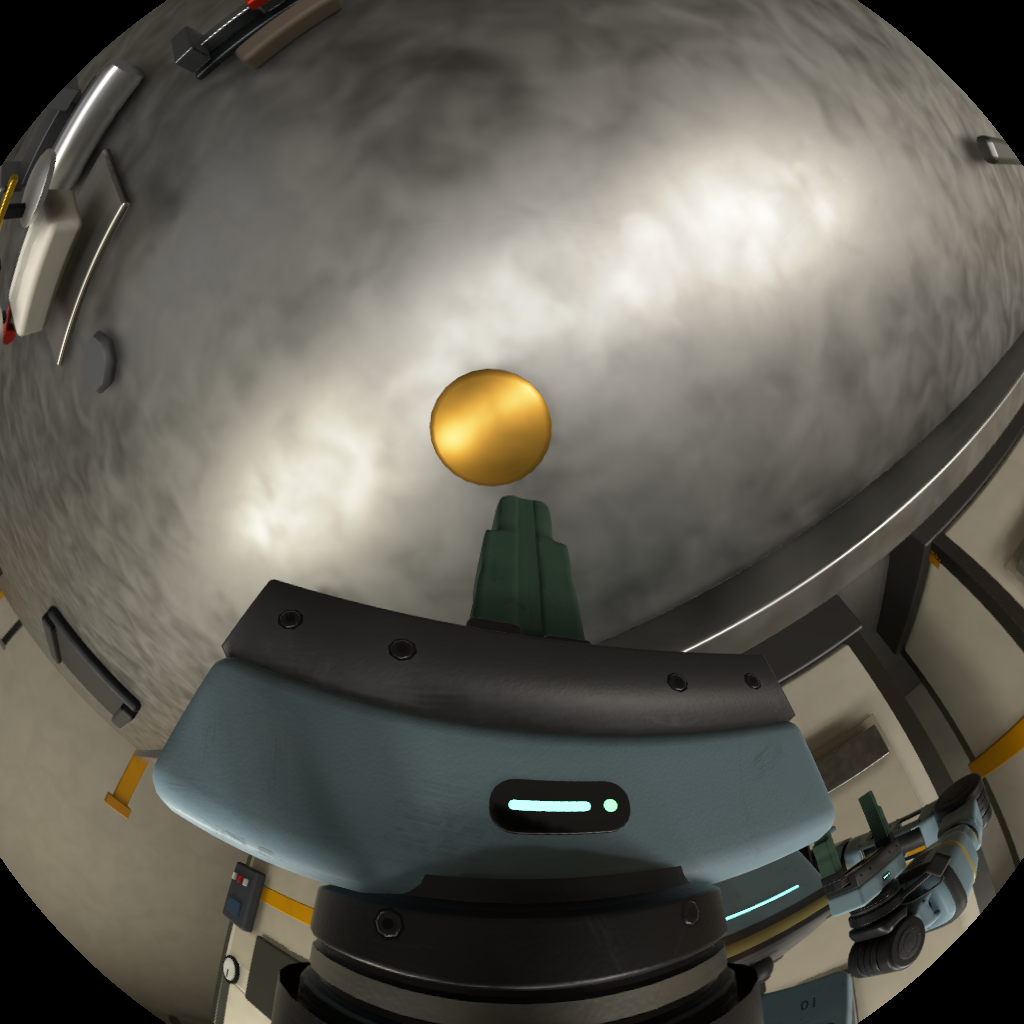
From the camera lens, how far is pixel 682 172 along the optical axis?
14.4cm

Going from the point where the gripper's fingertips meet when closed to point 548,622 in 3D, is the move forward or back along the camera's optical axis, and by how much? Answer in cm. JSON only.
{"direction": "back", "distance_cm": 6.6}

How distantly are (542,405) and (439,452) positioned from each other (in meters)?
0.070

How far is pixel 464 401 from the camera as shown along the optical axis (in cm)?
21.3

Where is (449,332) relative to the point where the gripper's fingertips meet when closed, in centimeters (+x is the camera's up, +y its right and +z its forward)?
(10.9, -4.0, 4.8)

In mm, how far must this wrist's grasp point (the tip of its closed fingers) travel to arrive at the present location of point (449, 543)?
129

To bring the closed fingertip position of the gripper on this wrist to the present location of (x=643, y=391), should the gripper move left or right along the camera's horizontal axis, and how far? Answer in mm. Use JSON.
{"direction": "right", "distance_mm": 79}

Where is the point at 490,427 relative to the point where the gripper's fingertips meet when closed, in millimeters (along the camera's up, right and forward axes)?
(54, -16, 68)

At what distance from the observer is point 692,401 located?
21.7 centimetres

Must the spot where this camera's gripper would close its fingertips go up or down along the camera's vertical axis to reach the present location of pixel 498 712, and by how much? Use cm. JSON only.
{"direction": "down", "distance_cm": 2.7}

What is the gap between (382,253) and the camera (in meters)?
0.176

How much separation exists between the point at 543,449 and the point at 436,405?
71 millimetres

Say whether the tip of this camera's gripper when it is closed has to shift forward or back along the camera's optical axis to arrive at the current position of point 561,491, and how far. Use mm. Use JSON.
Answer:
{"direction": "forward", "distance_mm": 97}

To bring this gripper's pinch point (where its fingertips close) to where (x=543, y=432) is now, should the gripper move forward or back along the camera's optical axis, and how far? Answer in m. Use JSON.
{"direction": "forward", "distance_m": 0.069}

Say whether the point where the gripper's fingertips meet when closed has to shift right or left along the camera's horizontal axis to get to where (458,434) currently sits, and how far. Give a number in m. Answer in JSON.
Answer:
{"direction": "left", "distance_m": 0.036}

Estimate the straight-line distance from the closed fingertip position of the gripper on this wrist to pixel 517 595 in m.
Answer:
0.061

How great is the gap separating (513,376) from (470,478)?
0.070m

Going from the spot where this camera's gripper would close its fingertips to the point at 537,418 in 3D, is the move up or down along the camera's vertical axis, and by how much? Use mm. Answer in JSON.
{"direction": "up", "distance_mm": 59}

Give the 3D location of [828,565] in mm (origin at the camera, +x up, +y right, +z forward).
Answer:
(-43, 255, 221)

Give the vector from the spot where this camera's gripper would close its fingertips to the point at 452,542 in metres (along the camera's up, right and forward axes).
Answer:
(-0.019, -0.047, 0.117)
